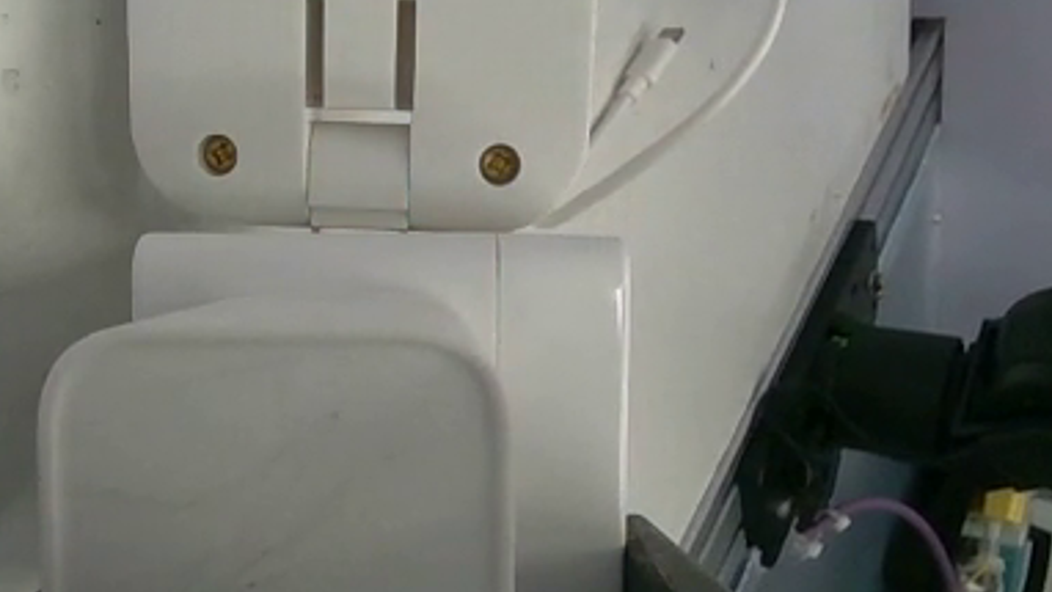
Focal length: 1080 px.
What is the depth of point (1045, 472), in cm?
45.4
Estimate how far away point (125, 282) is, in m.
0.171
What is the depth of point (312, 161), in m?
0.146
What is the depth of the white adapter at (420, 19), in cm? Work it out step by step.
Actual size ≈ 6.3 cm
Edges: (128, 9), (596, 25)
Size in the image = √((596 − 128)² + (25 − 9)²) = 468 px
Depth = focal length × actual size ÷ size in the image = 1080 × 6.3 ÷ 468 = 14.5 cm
